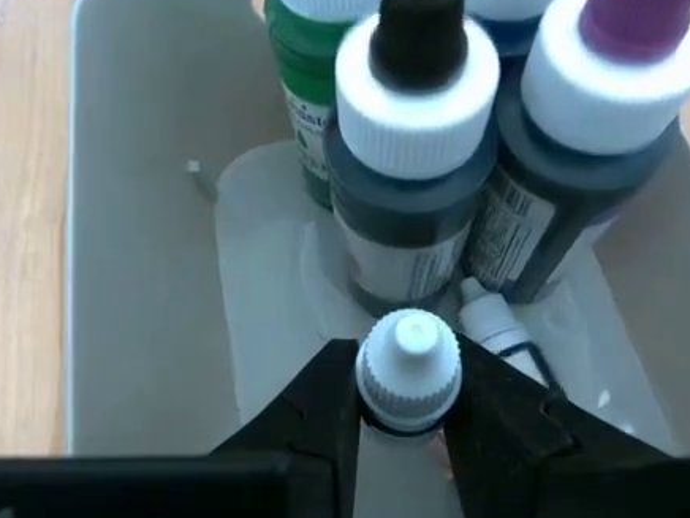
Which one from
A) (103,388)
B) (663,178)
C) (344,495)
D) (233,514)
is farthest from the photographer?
(663,178)

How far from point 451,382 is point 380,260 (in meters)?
0.044

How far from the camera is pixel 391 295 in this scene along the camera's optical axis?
0.143 m

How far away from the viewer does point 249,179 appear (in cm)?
19.1

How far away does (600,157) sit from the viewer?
0.093 m

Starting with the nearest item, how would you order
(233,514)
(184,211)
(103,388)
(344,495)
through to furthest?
(233,514) → (344,495) → (103,388) → (184,211)

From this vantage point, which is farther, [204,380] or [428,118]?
[204,380]

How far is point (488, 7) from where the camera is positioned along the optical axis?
0.099m

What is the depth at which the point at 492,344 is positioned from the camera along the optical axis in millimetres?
144

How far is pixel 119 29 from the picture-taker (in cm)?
12.7

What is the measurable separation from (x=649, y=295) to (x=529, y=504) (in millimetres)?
106

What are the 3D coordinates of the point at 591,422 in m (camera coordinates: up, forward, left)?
(-0.021, 0.067, -0.032)

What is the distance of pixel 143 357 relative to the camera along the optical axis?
11.4 centimetres

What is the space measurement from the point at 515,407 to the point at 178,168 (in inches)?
5.03

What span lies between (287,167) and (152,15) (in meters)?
0.071

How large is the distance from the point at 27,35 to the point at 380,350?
0.241 m

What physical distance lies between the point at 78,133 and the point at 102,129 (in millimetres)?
12

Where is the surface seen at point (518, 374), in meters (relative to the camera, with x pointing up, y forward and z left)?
(-0.019, 0.083, -0.028)

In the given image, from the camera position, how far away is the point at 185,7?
137 mm

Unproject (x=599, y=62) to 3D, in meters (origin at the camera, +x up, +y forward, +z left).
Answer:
(0.031, 0.081, -0.040)

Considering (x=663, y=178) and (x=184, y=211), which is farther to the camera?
(x=184, y=211)

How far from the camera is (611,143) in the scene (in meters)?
0.088

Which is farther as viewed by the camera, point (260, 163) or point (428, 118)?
point (260, 163)
